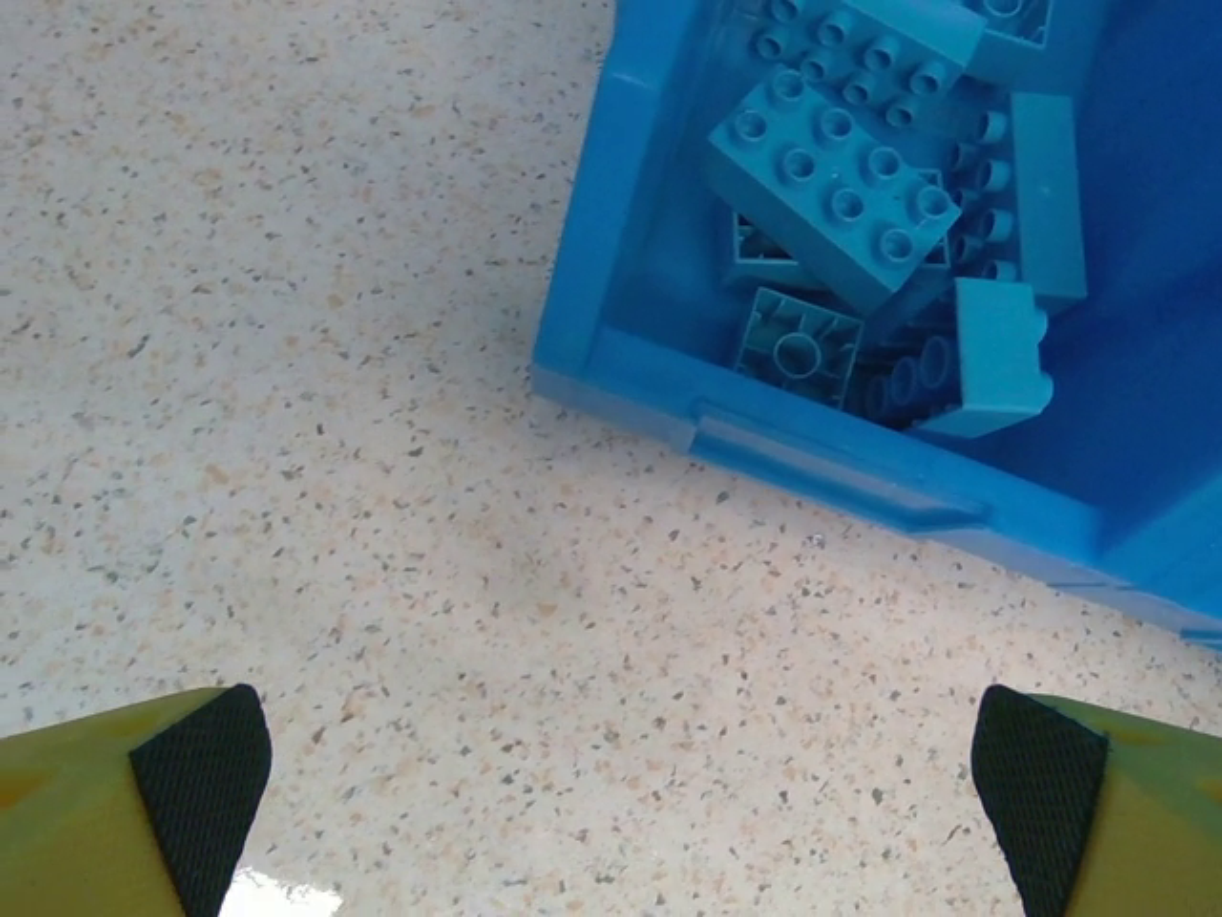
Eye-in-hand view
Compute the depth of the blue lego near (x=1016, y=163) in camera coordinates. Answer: 0.216m
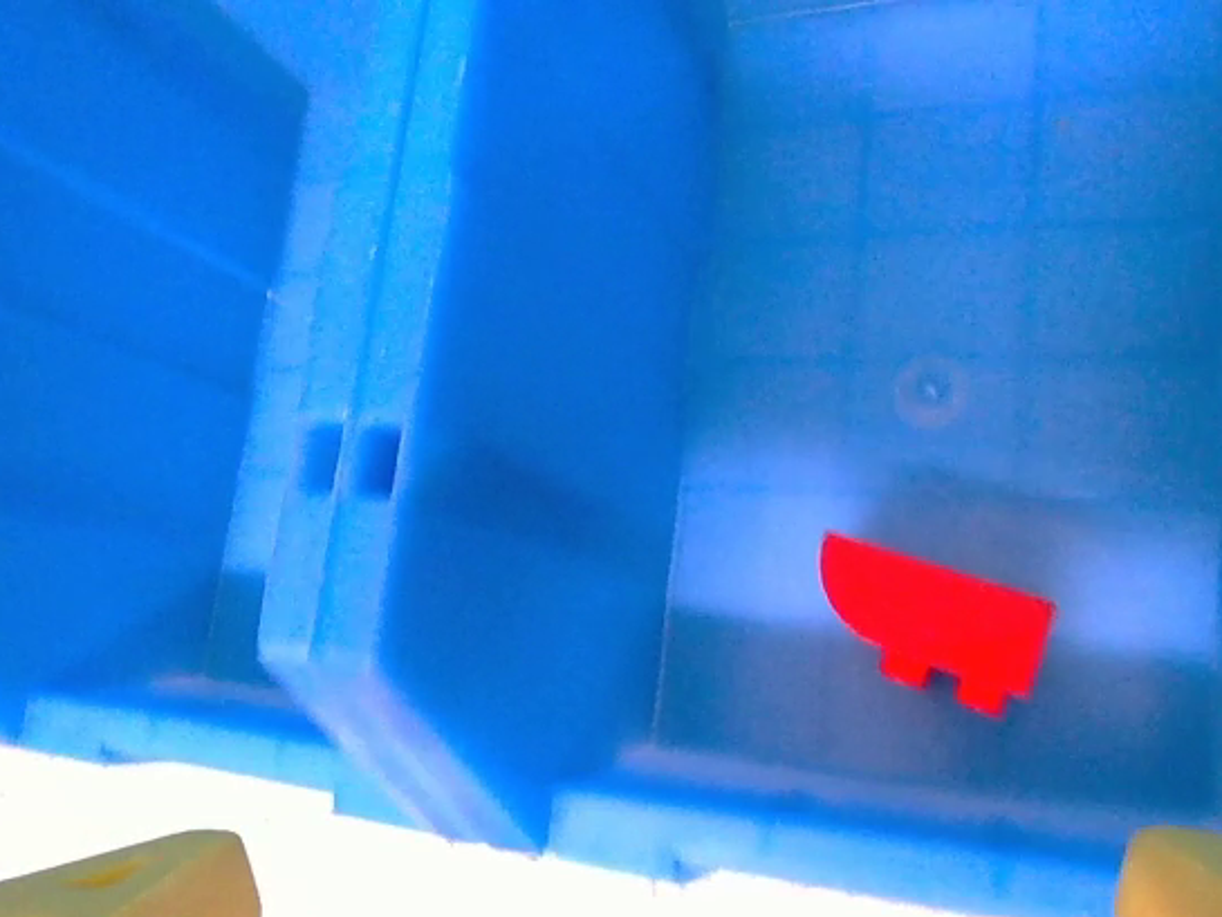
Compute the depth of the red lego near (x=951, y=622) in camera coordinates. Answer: 0.174m
